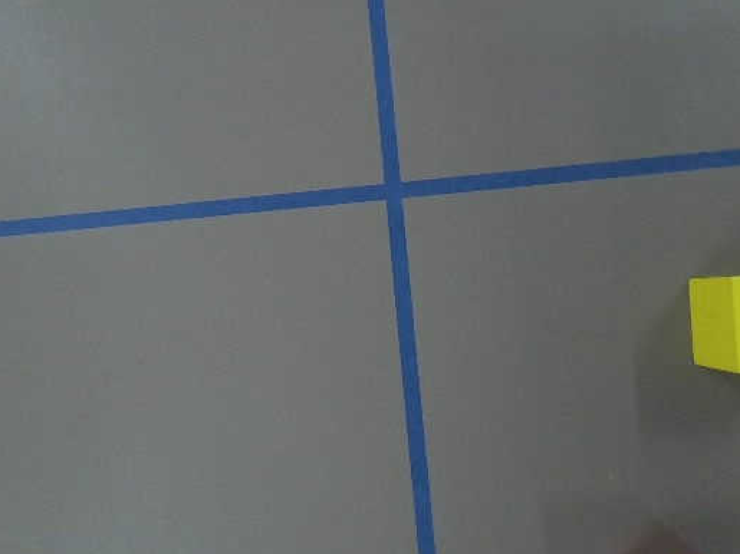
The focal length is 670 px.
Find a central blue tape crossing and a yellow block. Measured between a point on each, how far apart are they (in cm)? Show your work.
Central blue tape crossing: pixel (400, 270), depth: about 40.4 cm
Yellow block: pixel (736, 307), depth: about 33.6 cm
Gap in the image plane: about 16.2 cm
Depth gap = 40.4 - 33.6 = 6.8 cm
Straight-line distance = sqrt(gap in the image plane^2 + depth gap^2) = sqrt(16.2^2 + 6.8^2) = 17.6 cm
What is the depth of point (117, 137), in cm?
42.6
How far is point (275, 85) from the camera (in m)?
0.417
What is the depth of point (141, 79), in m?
0.426
